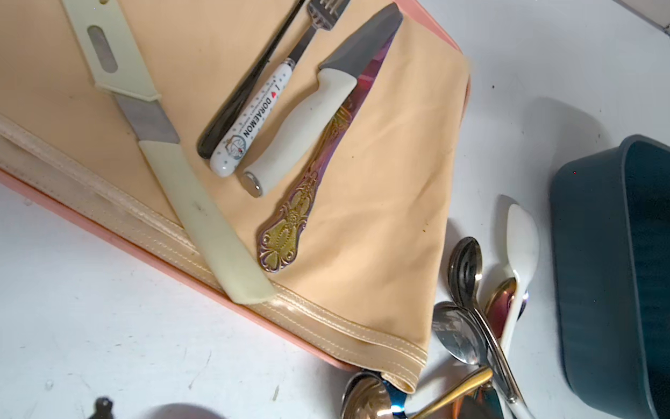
pixel 83,143 vs pixel 493,144 nearer: pixel 83,143
pixel 316,143 compared to pixel 213,310, nearer: pixel 213,310
pixel 575,334 distance from viewpoint (centimeters): 36.1
pixel 648,278 camera depth (centimeters): 43.5
pixel 194,6 distance to camera (centimeters): 21.3
pixel 648,278 → pixel 83,143 length (centimeters): 54.1
pixel 213,310 to pixel 575,334 dist (centimeters): 33.4
